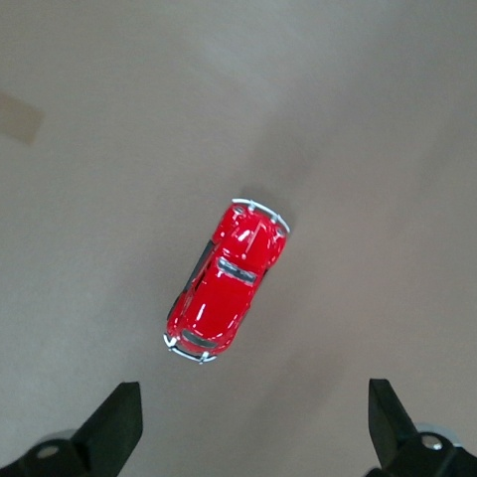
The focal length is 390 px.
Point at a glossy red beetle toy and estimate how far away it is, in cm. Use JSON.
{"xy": [206, 315], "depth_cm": 24.3}
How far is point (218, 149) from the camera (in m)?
0.254
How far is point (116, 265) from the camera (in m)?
0.258
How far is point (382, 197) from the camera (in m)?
0.277
